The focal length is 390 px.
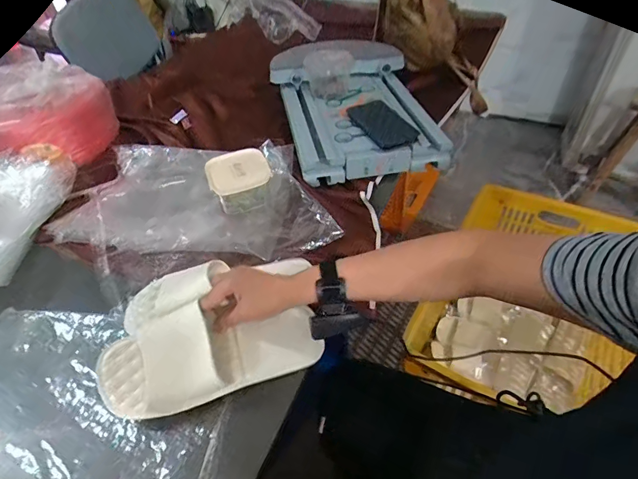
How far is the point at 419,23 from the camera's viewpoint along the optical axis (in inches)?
46.37

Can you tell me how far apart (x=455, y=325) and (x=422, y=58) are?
0.88 meters

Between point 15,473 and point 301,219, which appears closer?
point 15,473

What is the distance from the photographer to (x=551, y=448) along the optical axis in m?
0.65

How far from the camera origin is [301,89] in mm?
1022

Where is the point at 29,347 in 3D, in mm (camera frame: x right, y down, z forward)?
(-419, 157, 566)

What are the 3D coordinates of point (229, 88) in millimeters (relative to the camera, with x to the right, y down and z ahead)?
(-266, -445, 1157)

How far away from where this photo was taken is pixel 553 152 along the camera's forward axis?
2273mm

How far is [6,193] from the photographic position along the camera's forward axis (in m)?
0.75

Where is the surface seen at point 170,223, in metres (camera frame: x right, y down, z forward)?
(-0.271, -0.028, 0.713)

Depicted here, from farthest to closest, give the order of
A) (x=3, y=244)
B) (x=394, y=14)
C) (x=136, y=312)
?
1. (x=394, y=14)
2. (x=3, y=244)
3. (x=136, y=312)

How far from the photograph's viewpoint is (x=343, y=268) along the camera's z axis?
481 mm

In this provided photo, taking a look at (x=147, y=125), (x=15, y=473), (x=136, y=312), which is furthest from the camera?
(x=147, y=125)

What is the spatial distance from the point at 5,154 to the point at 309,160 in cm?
61.9

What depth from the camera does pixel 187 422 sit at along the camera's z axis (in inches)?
18.47

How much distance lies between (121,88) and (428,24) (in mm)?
958

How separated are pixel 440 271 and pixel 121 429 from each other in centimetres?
42.1

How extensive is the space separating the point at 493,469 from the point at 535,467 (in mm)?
68

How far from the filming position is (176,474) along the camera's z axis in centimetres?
43.0

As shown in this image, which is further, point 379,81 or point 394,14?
point 394,14

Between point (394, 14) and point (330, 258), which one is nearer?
point (330, 258)

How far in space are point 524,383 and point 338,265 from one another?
3.139 ft

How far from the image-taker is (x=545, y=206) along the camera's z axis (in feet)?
4.20
